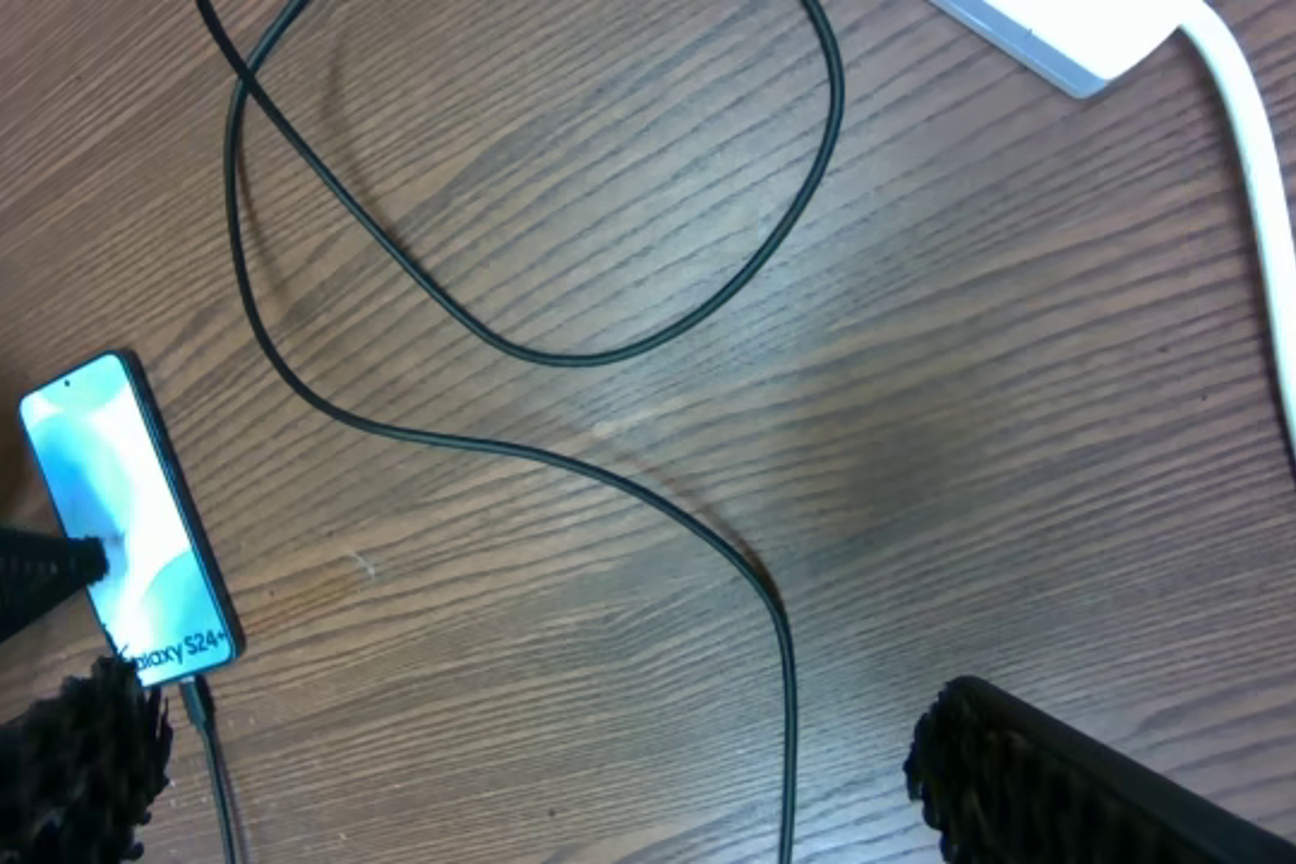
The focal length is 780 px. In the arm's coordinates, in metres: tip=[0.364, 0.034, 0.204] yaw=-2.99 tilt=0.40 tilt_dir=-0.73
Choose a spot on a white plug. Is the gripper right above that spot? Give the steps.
White plug: pixel (1081, 39)
Spot straight below the gripper: (705, 454)
Error right in the image ≈ 0.109 m
Error up in the image ≈ 0.132 m
Image right, in the arm's axes = (cos(yaw), sin(yaw)) = (cos(-2.99), sin(-2.99)) = (-0.989, -0.151)
Image up, in the arm's axes = (-sin(yaw), cos(yaw)) = (0.151, -0.989)
Move = error right × image right + error up × image up = 0.109 × (-0.989, -0.151) + 0.132 × (0.151, -0.989) = (-0.088, -0.147) m
Target = tip + move = (0.364, 0.034) + (-0.088, -0.147) = (0.276, -0.113) m
Distance to move = √((-0.088)² + (-0.147)²) = 0.171 m
Lined up (within 0.02 m)? 0.171 ≥ 0.02, so no
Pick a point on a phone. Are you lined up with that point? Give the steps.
Phone: pixel (104, 457)
Spot straight below the gripper: (705, 454)
Error right in the image ≈ -0.284 m
Error up in the image ≈ -0.013 m
Image right, in the arm's axes = (cos(yaw), sin(yaw)) = (cos(-2.99), sin(-2.99)) = (-0.989, -0.151)
Image up, in the arm's axes = (-sin(yaw), cos(yaw)) = (0.151, -0.989)
Move = error right × image right + error up × image up = -0.284 × (-0.989, -0.151) + (-0.013) × (0.151, -0.989) = (0.279, 0.056) m
Target = tip + move = (0.364, 0.034) + (0.279, 0.056) = (0.643, 0.090) m
Distance to move = √(0.279² + 0.056²) = 0.285 m
Lined up (within 0.02 m)? 0.285 ≥ 0.02, so no
